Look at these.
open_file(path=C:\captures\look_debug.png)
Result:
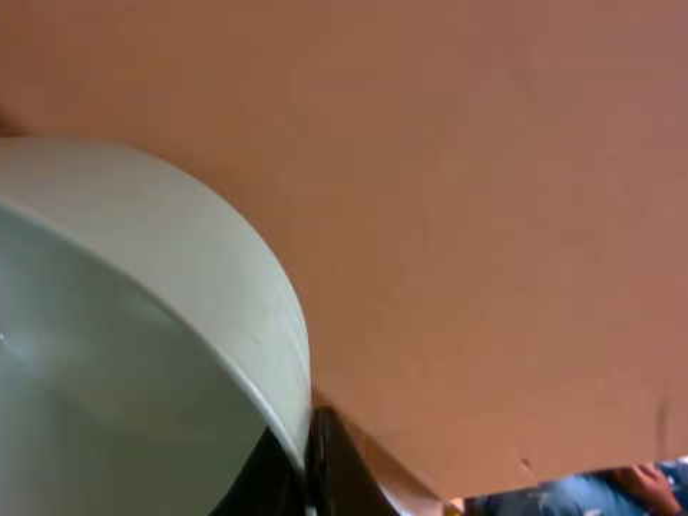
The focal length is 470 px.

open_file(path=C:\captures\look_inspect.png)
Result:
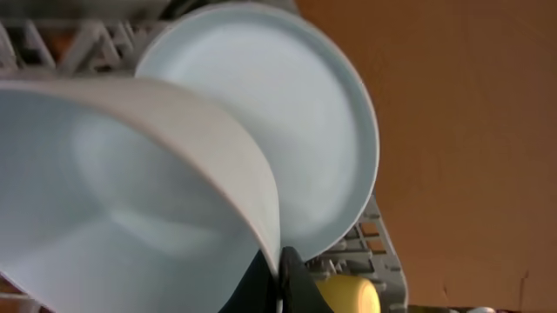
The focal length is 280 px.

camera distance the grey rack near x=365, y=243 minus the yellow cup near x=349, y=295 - 15.2 centimetres.
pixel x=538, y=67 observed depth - 34.8 centimetres.
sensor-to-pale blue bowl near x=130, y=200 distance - 14.0 centimetres.
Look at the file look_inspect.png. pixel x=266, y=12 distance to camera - 17.9 centimetres.
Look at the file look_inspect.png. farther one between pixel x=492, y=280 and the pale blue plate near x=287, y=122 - Pixel x=492, y=280.
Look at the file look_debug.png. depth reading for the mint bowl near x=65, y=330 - 14.3 centimetres.
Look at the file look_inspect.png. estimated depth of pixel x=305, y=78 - 19.7 centimetres.
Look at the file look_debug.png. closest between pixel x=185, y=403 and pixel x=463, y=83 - Pixel x=185, y=403.
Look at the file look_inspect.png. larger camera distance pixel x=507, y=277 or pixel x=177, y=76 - Pixel x=507, y=277.
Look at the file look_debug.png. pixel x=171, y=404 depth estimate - 15.6 centimetres.
